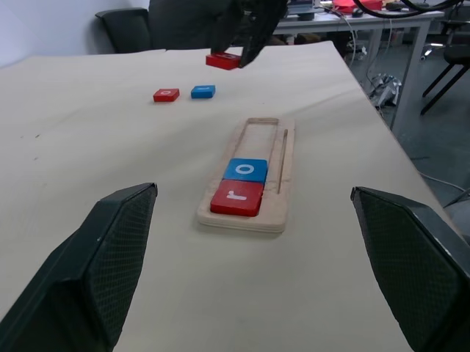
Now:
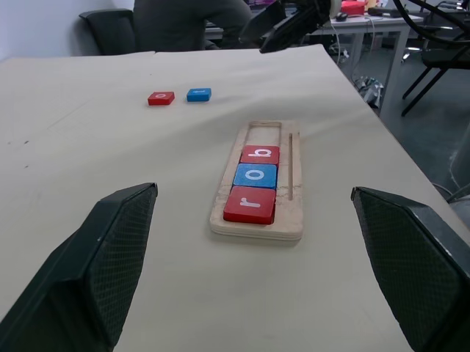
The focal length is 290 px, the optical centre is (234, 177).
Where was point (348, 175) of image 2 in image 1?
[339, 171]
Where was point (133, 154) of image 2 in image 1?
[133, 148]
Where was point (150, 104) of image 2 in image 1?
[155, 101]
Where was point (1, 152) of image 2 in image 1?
[13, 146]
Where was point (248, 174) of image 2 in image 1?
[238, 169]
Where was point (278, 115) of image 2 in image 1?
[278, 112]
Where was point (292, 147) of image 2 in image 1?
[287, 143]
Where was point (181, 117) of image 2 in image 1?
[183, 113]
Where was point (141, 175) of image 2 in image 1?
[138, 168]
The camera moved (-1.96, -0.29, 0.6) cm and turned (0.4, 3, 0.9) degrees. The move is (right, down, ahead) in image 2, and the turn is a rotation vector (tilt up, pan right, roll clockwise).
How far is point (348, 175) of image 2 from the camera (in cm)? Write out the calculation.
Same point in image 1: (339, 171)
Lens distortion: small
Without the rotation = (339, 171) rotated by (-0.4, -3, -0.9) degrees = (322, 172)
Shift in x = 322 − 348 = -26 px
Pixels from centre = 322 − 234 = 88 px
Depth = (focal length × move right − pixels from centre × move ahead) / shift = (290 × (-1.96) − 88 × 0.6) / (-26) = (-568.4 − 52.8) / (-26) = -621.2 / (-26) = 23.9 cm
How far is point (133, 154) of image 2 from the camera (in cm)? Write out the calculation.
Same point in image 1: (133, 148)
Lens distortion: small
Without the rotation = (133, 148) rotated by (-0.4, -3, -0.9) degrees = (115, 151)
Shift in x = 115 − 133 = -18 px
Pixels from centre = 115 − 234 = -119 px
Depth = (focal length × move right − pixels from centre × move ahead) / shift = (290 × (-1.96) − (-119) × 0.6) / (-18) = (-568.4 − (-71.4)) / (-18) = -497 / (-18) = 27.6 cm
